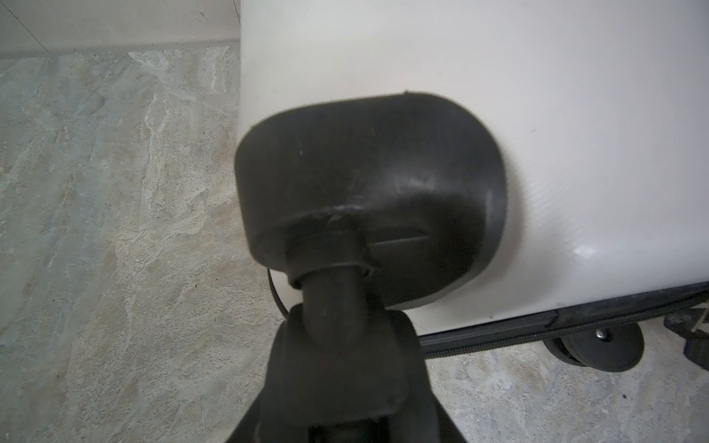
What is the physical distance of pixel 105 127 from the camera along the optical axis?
1.049 feet

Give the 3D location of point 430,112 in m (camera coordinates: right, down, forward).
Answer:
(0.021, -0.028, 0.060)

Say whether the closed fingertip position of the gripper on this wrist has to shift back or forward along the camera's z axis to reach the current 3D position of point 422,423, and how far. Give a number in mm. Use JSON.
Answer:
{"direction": "back", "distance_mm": 41}

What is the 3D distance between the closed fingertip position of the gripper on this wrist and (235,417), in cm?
18.1

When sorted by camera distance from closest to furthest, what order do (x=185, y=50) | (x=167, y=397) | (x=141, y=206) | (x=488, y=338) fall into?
(x=488, y=338) → (x=167, y=397) → (x=141, y=206) → (x=185, y=50)

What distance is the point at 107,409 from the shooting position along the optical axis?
21.2cm

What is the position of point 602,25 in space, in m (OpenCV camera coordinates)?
(0.078, -0.059, 0.075)

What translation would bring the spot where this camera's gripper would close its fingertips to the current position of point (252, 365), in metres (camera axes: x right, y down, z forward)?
(-0.083, 0.063, 0.135)

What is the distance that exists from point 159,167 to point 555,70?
369 millimetres

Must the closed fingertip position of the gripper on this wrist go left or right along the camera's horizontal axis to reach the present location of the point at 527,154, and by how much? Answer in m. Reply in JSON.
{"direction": "right", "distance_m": 0.051}

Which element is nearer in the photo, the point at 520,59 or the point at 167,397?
the point at 520,59

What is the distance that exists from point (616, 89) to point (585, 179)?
0.088 ft

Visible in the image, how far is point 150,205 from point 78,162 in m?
0.11

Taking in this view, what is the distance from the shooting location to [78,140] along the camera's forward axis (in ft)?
1.02

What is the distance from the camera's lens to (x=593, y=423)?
0.23 metres

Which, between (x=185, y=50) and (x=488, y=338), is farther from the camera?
(x=185, y=50)

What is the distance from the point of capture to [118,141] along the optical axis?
31.3 cm

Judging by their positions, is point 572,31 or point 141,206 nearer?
point 572,31

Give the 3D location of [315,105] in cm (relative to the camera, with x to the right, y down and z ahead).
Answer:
(-0.7, -2.9, 6.1)

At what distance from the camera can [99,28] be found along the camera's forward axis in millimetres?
373

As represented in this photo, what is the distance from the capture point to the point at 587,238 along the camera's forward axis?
0.07 meters

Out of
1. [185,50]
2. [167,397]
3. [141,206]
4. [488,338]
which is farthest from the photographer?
[185,50]

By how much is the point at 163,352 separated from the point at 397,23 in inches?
11.42

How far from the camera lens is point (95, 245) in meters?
0.26

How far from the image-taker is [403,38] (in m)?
0.07

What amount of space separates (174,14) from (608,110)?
53.2cm
